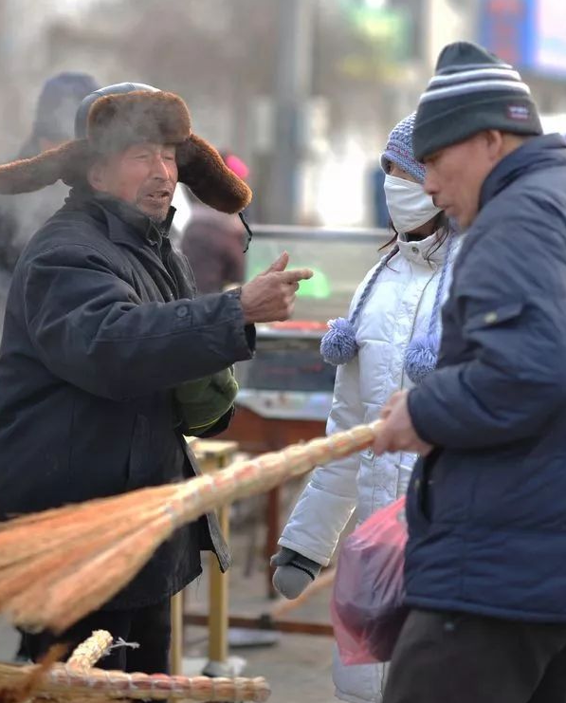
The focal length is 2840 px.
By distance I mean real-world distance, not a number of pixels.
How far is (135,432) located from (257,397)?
5.82 metres

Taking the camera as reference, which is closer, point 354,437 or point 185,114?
point 354,437

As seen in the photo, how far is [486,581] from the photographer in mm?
4918

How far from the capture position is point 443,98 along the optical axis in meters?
5.13

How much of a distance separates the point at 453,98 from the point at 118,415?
53.6 inches

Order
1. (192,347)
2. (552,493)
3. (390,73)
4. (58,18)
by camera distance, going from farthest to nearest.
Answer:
1. (390,73)
2. (58,18)
3. (192,347)
4. (552,493)

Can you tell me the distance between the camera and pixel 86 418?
609 centimetres

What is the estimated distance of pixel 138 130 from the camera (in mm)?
6367

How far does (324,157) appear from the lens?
5431cm

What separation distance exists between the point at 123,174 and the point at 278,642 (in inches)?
218

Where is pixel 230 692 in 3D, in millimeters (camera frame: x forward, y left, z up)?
(5627, 103, -674)

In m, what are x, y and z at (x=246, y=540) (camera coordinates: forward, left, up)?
(15.10, 0.20, -1.00)

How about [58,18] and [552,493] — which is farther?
[58,18]

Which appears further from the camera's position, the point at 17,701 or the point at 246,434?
the point at 246,434

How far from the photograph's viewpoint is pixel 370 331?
7.11m

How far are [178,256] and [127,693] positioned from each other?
153 cm

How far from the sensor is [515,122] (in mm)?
5119

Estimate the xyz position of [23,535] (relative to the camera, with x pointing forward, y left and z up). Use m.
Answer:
(5.01, 0.46, -0.32)

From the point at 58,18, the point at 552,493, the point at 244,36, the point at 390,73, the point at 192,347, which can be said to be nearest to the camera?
the point at 552,493

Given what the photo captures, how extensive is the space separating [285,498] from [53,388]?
1015 centimetres

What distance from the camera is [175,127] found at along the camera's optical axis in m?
6.47

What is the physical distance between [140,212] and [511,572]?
176cm

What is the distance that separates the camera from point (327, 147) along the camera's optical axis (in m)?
54.4
